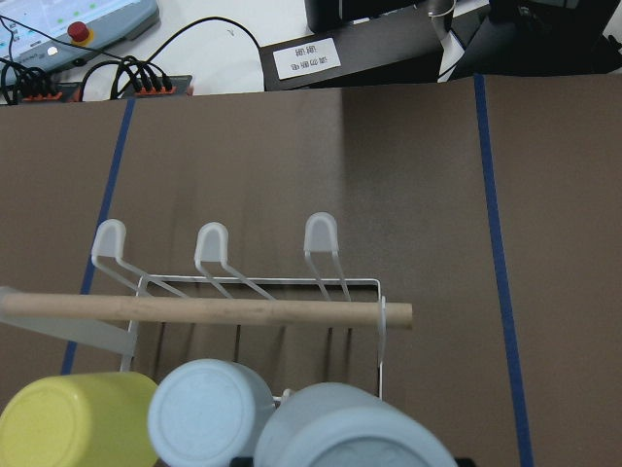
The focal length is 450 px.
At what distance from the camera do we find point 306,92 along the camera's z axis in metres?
0.511

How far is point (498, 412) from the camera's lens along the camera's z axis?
1.191ft

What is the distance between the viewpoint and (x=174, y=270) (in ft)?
1.451

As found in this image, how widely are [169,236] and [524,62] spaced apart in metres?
0.482

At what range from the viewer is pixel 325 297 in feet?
1.350

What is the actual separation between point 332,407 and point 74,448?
6.29 inches

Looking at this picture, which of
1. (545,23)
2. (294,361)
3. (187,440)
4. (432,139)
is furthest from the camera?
(545,23)

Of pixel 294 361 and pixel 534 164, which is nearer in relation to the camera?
pixel 294 361

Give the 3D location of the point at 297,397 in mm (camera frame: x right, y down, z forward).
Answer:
(-6, 68, 186)

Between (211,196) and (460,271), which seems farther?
(211,196)

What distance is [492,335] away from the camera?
387 millimetres

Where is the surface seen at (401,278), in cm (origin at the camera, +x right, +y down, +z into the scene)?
(8.3, 4.3, 41.5)

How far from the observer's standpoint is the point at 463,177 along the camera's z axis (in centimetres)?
44.8

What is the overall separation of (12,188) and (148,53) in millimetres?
316

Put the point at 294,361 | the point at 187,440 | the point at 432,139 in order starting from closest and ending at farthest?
the point at 187,440, the point at 294,361, the point at 432,139

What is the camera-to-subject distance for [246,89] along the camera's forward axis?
65.4 cm

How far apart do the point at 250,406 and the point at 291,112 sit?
1.145ft

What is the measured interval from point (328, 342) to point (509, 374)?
153mm

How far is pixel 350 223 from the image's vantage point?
442 mm

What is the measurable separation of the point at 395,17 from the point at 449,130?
210mm

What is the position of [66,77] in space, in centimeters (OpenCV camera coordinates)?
(-38.3, -24.1, 69.9)

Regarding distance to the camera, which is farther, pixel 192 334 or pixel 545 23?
pixel 545 23

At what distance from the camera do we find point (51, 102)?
64.4 cm
